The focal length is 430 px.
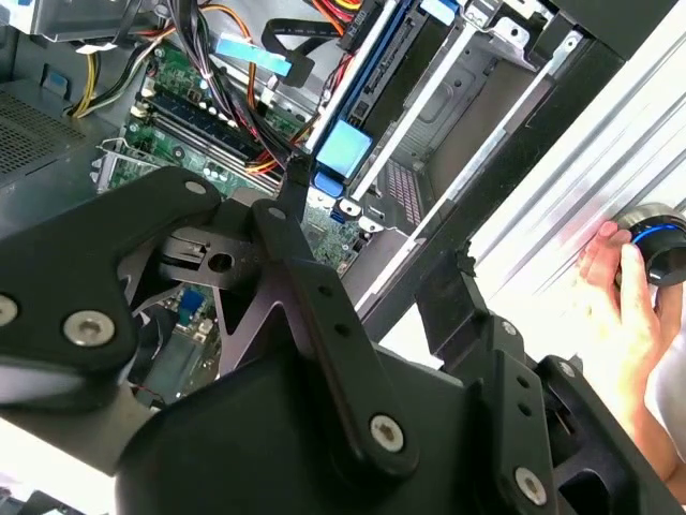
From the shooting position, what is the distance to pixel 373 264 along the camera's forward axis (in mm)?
365

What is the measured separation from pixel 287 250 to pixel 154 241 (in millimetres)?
29

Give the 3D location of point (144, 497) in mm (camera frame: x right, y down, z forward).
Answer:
(-23, 28, 49)

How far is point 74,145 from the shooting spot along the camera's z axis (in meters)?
0.34

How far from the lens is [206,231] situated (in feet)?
0.32

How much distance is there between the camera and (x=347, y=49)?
0.18 meters

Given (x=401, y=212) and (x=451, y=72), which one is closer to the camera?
(x=401, y=212)

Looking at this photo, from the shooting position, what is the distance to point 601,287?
38.7cm

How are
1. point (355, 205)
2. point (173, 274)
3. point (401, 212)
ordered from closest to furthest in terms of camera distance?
point (173, 274)
point (355, 205)
point (401, 212)

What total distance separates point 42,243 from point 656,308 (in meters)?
0.48

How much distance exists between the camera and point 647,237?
37.6cm

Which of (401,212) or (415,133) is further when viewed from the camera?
(415,133)

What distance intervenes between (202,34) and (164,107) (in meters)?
0.09

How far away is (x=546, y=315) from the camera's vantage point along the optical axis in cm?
47.0

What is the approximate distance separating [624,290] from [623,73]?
0.18 m

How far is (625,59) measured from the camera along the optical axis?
18.6 cm

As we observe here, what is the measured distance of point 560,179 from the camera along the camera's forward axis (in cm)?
39.2

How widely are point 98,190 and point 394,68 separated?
1.011 ft

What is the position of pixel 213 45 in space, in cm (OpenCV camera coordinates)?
(-10.7, -17.7, 35.6)

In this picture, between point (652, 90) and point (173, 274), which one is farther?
point (652, 90)

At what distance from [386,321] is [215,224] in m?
0.19

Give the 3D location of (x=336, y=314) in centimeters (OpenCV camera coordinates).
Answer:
(-0.1, 1.1, 8.1)

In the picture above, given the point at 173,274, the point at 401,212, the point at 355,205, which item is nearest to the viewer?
the point at 173,274
